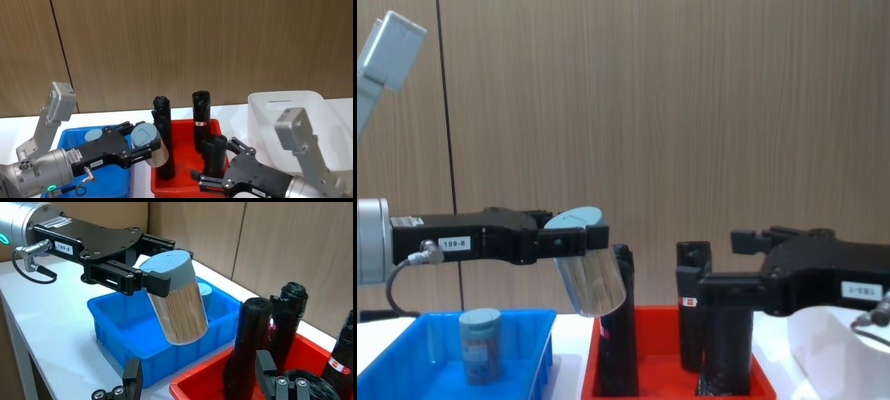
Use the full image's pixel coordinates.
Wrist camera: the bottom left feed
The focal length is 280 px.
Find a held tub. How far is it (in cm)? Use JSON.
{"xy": [178, 295], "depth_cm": 24.8}
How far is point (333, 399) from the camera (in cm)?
23.4
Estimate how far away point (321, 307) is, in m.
0.597
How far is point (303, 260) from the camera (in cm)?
60.4
